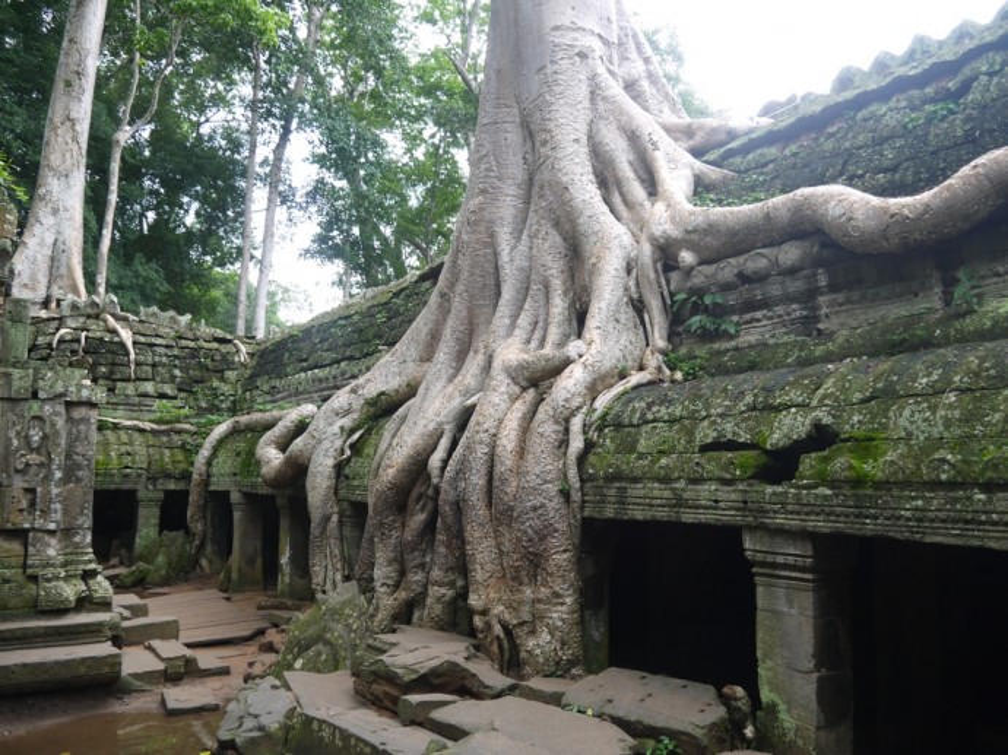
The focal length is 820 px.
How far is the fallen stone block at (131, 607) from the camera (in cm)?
737.3
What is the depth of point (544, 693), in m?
3.89
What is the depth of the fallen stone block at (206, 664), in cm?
617.6
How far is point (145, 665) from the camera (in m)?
5.83
